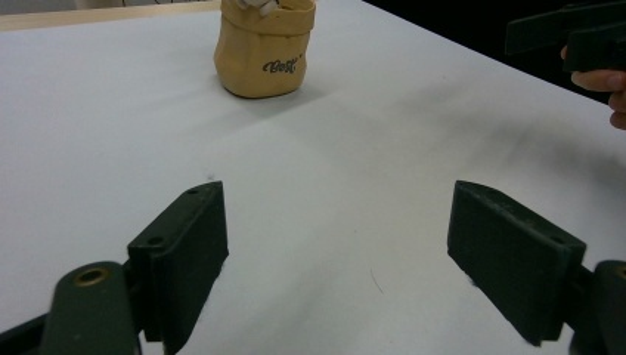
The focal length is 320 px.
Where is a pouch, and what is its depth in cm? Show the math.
Location: (265, 51)
Edges: (216, 49), (306, 49)
Apparent span = 306 - 216 = 90 px
Real span ≈ 7.8 cm
Distance from the camera = focal length * real span / apparent span = 320 * 7.8 / 90 = 27.7 cm
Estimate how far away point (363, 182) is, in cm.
23.6
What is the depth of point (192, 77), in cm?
29.9
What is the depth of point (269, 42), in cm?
25.5
